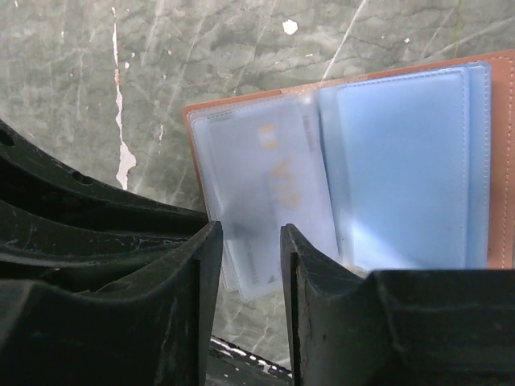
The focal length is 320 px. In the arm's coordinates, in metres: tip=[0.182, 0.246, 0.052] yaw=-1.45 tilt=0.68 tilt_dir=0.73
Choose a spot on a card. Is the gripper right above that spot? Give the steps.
Card: pixel (265, 201)
Spot straight below the gripper: (264, 219)
Offset right in the image ≈ -0.001 m
Offset up in the image ≈ 0.008 m
Image right, in the arm's axes = (cos(yaw), sin(yaw)) = (cos(-1.45), sin(-1.45)) = (0.121, -0.993)
Image up, in the arm's axes = (-sin(yaw), cos(yaw)) = (0.993, 0.121)
Move = offset right * image right + offset up * image up = -0.001 * (0.121, -0.993) + 0.008 * (0.993, 0.121) = (0.008, 0.002) m
New position = tip + move = (0.182, 0.246) + (0.008, 0.002) = (0.190, 0.248) m
Distance to move = sqrt(0.008^2 + 0.002^2) = 0.008 m
Lined up (within 0.02 m)? 0.008 < 0.02, so yes
